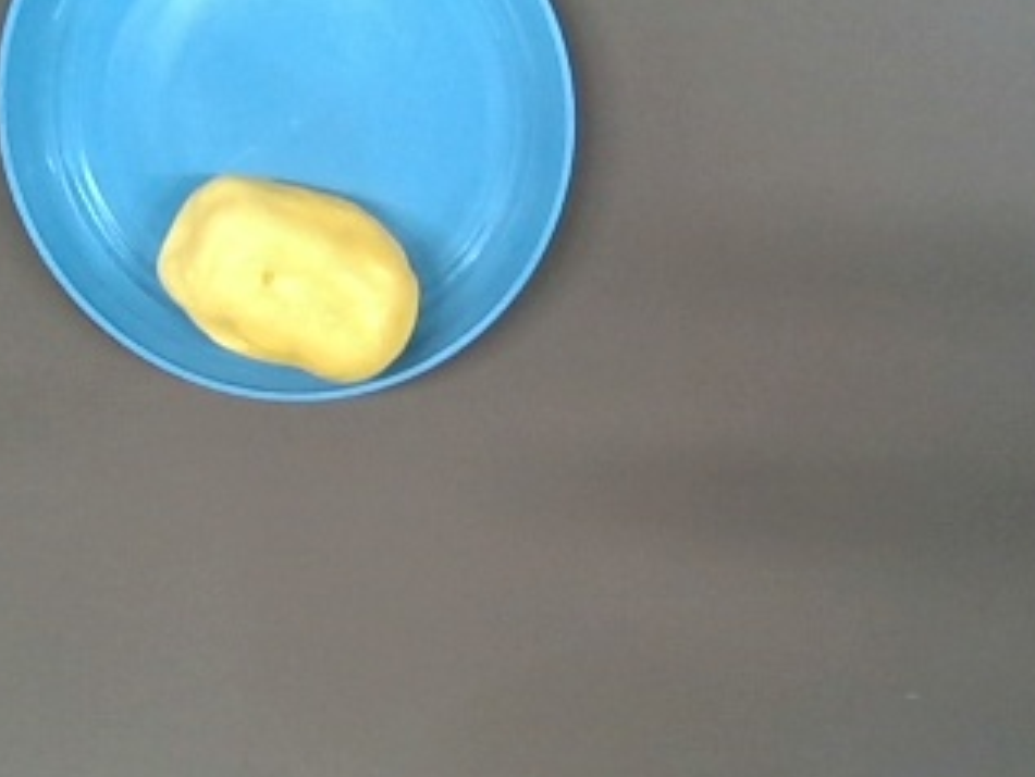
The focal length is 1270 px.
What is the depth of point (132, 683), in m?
0.532
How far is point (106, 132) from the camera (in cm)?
45.2
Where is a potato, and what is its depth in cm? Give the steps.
Pixel: (285, 275)
Endpoints: (166, 241), (420, 313)
Size in the image = √((420 - 166)² + (313 - 241)²) = 264 px
Real size ≈ 8.9 cm
Distance from the camera = focal length × real size / size in the image = 1270 × 8.9 / 264 = 42.8 cm
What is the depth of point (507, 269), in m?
0.449
